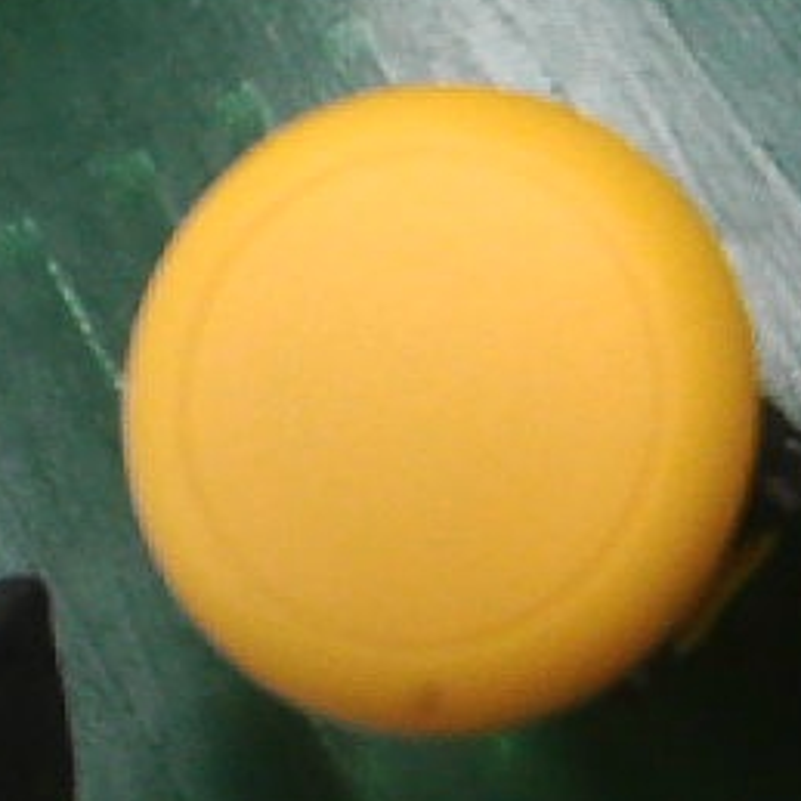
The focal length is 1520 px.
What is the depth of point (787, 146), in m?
0.162
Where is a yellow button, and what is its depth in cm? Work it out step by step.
Location: (443, 385)
Edges: (440, 91), (440, 731)
Apparent span = 731 - 91 = 640 px
Physical span ≈ 4.2 cm
Depth = focal length * physical span / apparent span = 1520 * 4.2 / 640 = 10.0 cm
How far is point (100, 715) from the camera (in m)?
0.165
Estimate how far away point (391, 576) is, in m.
0.096
